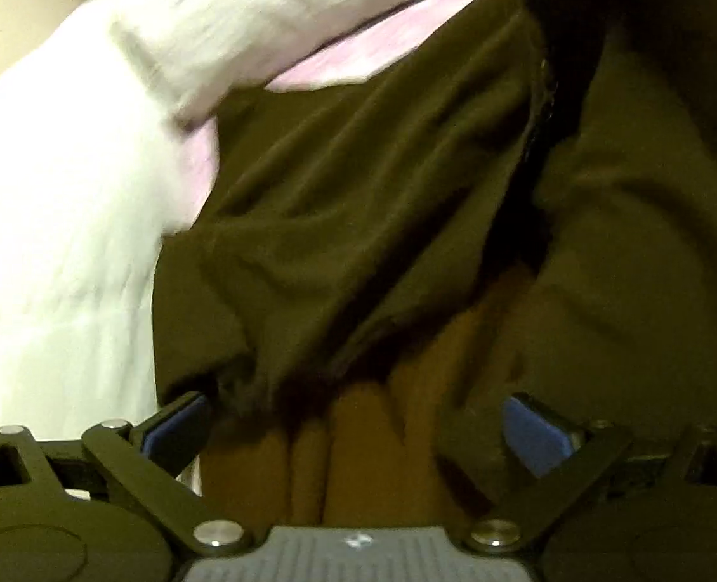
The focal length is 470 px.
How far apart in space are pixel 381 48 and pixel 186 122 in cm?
29.6

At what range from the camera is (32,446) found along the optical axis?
0.245 feet

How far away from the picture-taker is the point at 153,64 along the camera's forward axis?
0.557m

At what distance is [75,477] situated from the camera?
78 mm

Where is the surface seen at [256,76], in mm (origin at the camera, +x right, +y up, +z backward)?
(-138, 288, -580)

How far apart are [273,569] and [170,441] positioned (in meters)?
0.058

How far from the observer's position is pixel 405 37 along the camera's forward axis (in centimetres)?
49.6

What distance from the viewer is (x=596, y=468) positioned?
0.074m

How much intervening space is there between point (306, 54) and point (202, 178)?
0.732 ft

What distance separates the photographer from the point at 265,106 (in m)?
0.483

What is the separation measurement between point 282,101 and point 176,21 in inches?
9.58

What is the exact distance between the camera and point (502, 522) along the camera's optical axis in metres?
0.063

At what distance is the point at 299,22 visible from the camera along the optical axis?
1.745 feet

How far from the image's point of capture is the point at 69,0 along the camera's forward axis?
3.814ft

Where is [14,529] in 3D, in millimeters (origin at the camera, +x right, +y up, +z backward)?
(-52, -36, -50)

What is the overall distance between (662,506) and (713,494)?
0.011 meters

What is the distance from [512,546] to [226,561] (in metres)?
0.039

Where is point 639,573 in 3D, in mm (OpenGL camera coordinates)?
(37, -37, -45)
